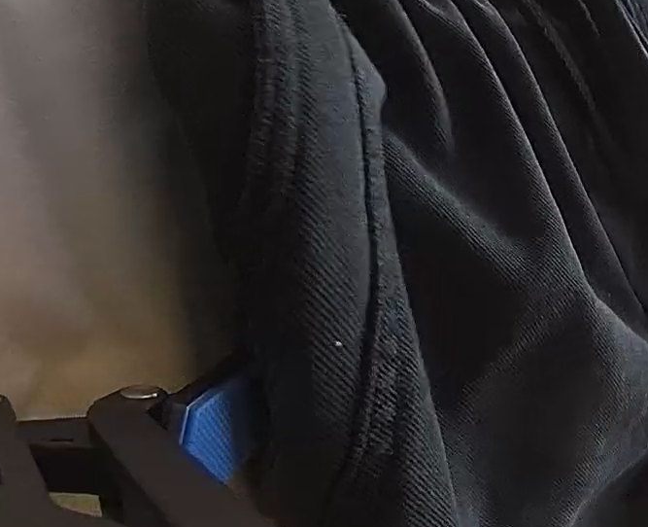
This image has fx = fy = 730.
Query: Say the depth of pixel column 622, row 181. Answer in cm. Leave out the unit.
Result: 30.7
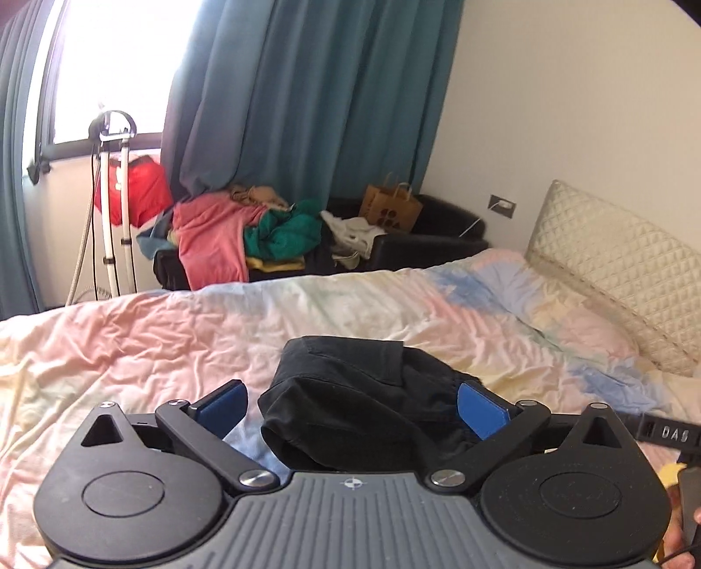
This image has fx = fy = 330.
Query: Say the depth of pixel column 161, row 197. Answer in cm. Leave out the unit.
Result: 112.2
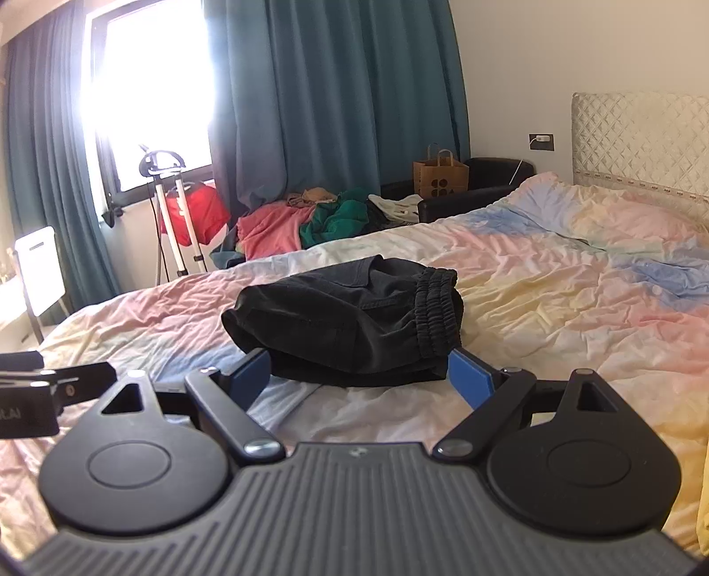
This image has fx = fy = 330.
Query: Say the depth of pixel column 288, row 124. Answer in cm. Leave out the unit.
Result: 170.2
